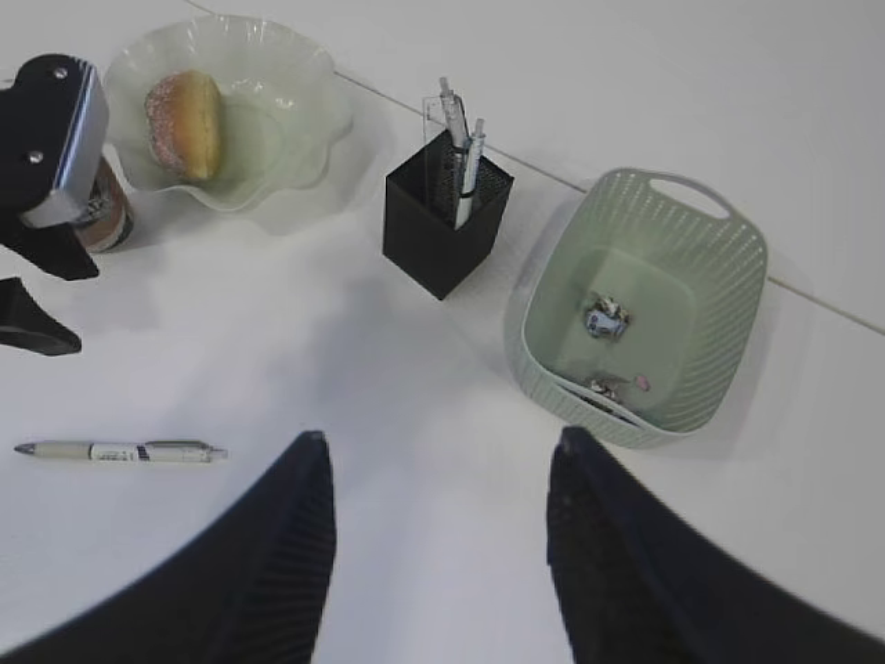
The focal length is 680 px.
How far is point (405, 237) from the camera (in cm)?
56.0
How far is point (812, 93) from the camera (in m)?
0.743
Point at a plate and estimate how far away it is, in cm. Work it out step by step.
Pixel: (227, 111)
Edges: (116, 149), (332, 72)
Apparent span = √((332 − 116)² + (149 − 72)²) = 229 px
Real span ≈ 20.3 cm
Distance from the camera = focal length × real span ÷ apparent span = 680 × 20.3 ÷ 229 = 60.3 cm
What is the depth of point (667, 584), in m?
0.073
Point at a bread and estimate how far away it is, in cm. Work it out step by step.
Pixel: (187, 122)
Edges: (183, 72), (183, 181)
Apparent span = 181 − 72 = 109 px
Real span ≈ 10.1 cm
Distance from the camera = focal length × real span ÷ apparent span = 680 × 10.1 ÷ 109 = 63.0 cm
